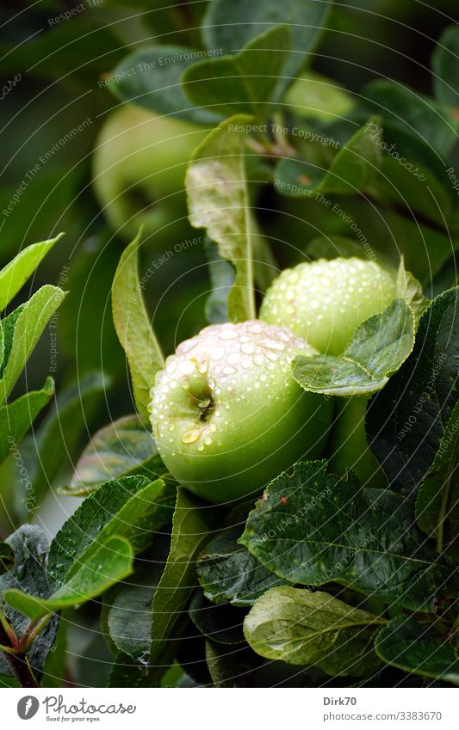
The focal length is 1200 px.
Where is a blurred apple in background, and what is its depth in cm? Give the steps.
Position in the image: (142, 168)
Opposite edges: (130, 239), (151, 113)
Apparent span = √((151 − 130)² + (239 − 113)²) = 128 px
True span ≈ 6.6 cm
Distance = focal length × true span / apparent span = 1200 × 6.6 / 128 = 61.9 cm
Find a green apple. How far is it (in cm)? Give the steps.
Position in the image: (331, 331)
Opposite edges: (322, 259), (363, 482)
Apparent span = √((363 − 322)² + (482 − 259)²) = 227 px
True span ≈ 7.7 cm
Distance = focal length × true span / apparent span = 1200 × 7.7 / 227 = 40.7 cm
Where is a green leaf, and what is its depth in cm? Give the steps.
Position in the image: (346, 538)
Opposite edges: (257, 506), (456, 579)
Apparent span = √((456 − 257)² + (579 − 506)²) = 212 px
True span ≈ 6.4 cm
Distance = focal length × true span / apparent span = 1200 × 6.4 / 212 = 36.2 cm
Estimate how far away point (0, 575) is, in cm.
40.6
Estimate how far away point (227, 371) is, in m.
0.373
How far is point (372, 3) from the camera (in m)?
0.761
